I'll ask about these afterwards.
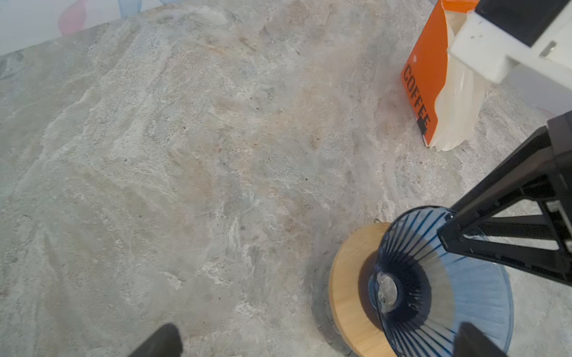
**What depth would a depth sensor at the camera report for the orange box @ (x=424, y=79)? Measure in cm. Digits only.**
39.0

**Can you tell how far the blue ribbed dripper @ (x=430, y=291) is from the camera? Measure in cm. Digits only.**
21.3

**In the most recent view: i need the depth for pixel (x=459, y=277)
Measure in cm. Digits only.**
19.8

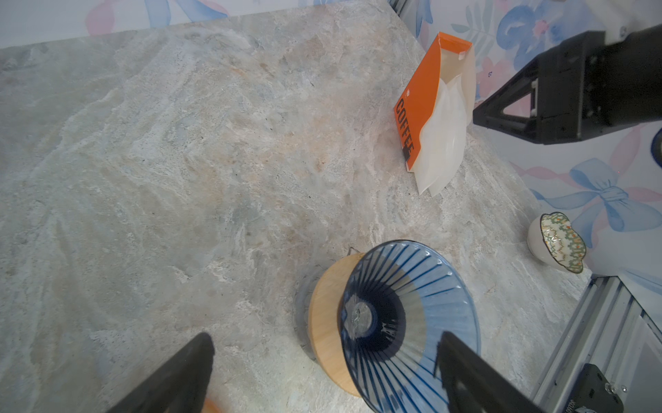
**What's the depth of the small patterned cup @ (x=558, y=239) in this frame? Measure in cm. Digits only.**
42.4

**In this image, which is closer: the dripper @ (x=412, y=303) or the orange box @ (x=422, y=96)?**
dripper

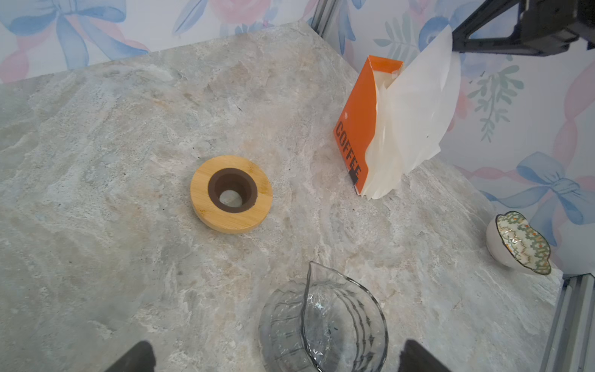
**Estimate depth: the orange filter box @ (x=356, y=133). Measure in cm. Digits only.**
39.8

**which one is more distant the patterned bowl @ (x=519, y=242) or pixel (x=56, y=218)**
patterned bowl @ (x=519, y=242)

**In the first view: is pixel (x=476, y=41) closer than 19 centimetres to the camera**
Yes.

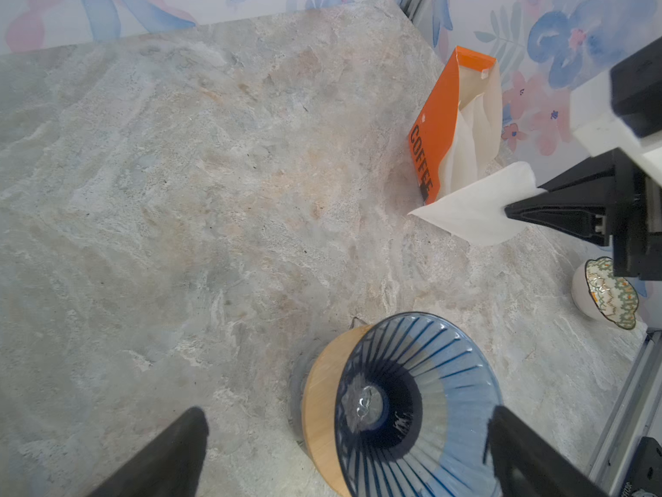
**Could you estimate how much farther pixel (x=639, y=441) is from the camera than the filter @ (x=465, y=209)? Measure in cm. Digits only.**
7.5

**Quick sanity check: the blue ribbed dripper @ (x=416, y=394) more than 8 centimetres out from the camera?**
Yes.

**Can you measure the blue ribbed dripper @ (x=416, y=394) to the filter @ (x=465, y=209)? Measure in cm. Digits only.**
17.5

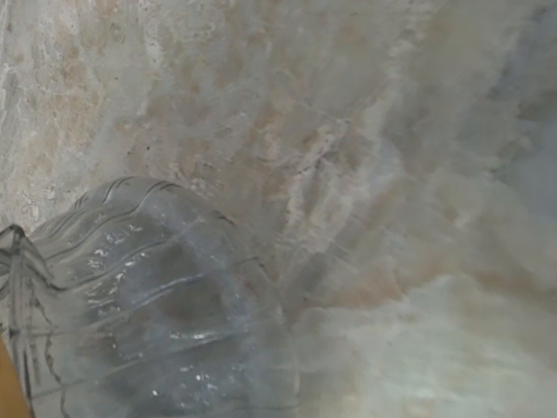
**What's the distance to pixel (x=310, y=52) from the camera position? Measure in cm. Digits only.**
17.1

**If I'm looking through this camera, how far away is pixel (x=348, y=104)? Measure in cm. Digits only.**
16.8

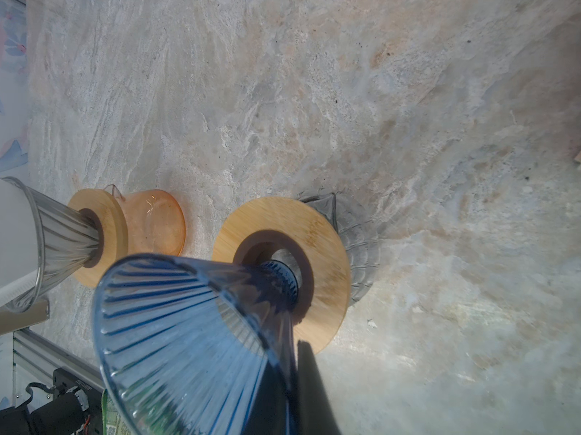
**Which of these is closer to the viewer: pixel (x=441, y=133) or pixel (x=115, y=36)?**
pixel (x=441, y=133)

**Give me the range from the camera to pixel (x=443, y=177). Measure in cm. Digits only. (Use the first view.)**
39.7

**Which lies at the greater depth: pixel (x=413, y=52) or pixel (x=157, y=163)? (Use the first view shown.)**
pixel (x=413, y=52)

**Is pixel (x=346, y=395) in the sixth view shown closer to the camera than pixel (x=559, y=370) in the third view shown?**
Yes.

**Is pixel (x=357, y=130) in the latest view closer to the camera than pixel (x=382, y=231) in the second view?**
Yes.

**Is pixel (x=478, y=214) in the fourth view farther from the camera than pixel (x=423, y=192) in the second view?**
No.

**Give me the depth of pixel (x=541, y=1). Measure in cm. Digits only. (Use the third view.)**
21.0

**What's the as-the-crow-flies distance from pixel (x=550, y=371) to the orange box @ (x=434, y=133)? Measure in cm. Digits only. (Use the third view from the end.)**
32.5

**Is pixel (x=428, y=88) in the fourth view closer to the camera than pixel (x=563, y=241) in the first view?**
No.

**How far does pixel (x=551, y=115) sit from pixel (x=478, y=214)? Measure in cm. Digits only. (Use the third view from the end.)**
35.4

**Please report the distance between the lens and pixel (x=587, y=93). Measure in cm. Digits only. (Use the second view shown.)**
16.1

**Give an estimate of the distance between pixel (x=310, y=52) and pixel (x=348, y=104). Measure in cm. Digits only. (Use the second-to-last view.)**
1.8

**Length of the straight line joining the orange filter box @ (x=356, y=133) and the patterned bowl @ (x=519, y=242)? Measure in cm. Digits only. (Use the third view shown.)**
33.7

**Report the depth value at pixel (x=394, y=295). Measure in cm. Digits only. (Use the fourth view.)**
33.9

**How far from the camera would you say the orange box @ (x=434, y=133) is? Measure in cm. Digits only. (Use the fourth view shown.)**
36.5

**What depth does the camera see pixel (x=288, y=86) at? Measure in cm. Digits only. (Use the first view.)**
42.2

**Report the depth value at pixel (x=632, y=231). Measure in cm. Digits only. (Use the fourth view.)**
19.3

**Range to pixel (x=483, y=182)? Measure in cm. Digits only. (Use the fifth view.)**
15.6

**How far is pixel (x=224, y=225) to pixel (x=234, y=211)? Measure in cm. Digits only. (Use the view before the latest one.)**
0.6

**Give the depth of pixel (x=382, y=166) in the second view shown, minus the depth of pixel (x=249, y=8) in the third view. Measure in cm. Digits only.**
-13.4

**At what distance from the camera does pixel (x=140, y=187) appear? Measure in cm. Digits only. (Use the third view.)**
29.8

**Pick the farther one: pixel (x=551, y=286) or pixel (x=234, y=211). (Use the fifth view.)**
pixel (x=234, y=211)

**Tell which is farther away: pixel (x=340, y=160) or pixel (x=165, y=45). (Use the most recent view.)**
pixel (x=165, y=45)

